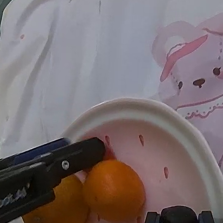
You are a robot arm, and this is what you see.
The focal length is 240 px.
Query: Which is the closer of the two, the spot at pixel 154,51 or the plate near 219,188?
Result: The plate near 219,188.
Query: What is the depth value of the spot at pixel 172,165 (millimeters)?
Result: 153 millimeters.
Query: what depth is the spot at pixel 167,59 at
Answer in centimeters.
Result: 19.4 centimeters.
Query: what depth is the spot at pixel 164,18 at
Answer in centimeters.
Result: 22.2 centimeters.
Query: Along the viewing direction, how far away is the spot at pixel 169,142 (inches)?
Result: 6.0 inches.
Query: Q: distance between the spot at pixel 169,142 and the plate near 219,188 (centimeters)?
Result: 5.1 centimeters.
